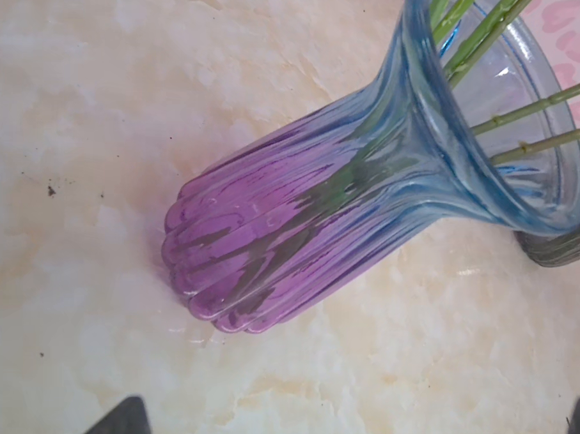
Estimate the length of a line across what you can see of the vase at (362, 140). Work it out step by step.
True size: about 20.7 cm
Opposite edges: (176, 201), (555, 77)
Size in the image = sqrt((555 - 176)^2 + (201 - 77)^2) = 399 px
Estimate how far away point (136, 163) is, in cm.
27.8
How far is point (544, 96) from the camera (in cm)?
18.5
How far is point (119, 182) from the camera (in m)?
0.27
